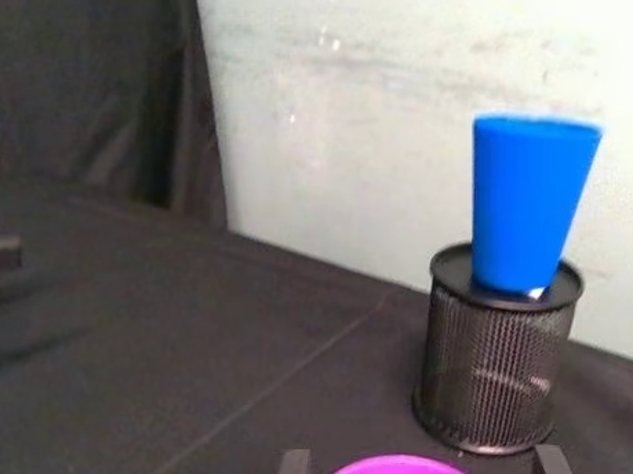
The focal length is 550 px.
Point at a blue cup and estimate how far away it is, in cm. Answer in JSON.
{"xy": [531, 166], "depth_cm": 24.9}
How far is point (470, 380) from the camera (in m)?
0.29
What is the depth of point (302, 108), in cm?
83.9
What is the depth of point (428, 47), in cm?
69.2
